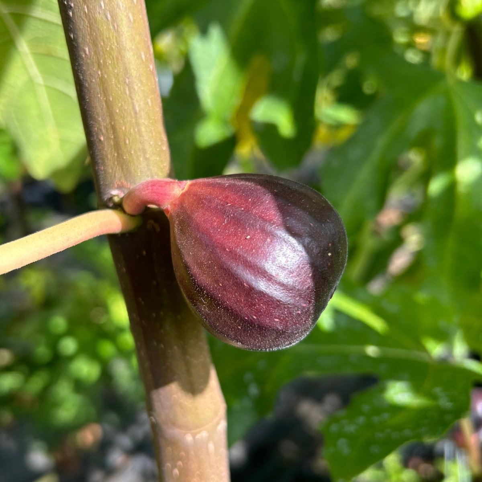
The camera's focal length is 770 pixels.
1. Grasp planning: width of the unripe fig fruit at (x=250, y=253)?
Approx. 32 mm.
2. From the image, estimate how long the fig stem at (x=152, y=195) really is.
Approx. 13 mm.
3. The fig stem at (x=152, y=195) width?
Approx. 5 mm.
